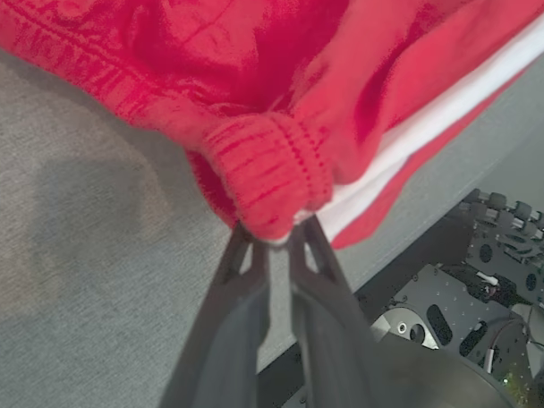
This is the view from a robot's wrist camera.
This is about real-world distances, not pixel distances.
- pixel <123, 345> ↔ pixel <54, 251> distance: 5 centimeters.
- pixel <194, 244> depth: 21 centimeters.
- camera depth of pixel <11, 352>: 18 centimeters.
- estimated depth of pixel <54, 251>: 18 centimeters.
